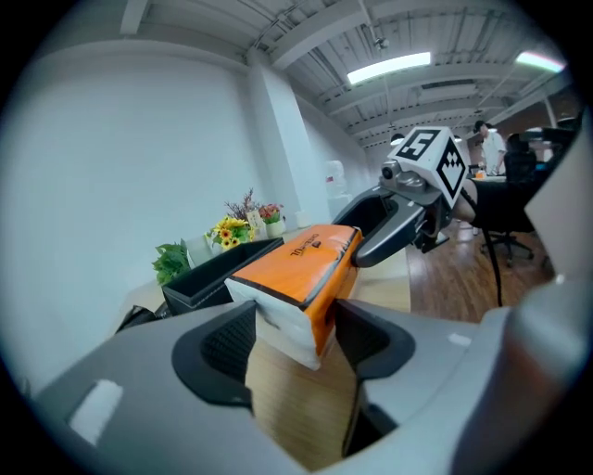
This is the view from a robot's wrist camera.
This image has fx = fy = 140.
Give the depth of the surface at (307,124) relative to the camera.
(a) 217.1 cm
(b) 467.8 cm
(a) 217.1 cm

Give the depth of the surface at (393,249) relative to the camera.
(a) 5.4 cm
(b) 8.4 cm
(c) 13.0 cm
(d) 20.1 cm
(c) 13.0 cm

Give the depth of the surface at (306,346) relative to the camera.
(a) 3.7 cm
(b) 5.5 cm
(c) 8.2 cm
(c) 8.2 cm

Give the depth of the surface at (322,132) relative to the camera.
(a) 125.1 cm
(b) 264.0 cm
(b) 264.0 cm

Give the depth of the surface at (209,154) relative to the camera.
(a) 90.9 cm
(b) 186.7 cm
(a) 90.9 cm

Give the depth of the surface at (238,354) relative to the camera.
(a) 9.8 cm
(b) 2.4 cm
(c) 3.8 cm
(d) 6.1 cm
(d) 6.1 cm

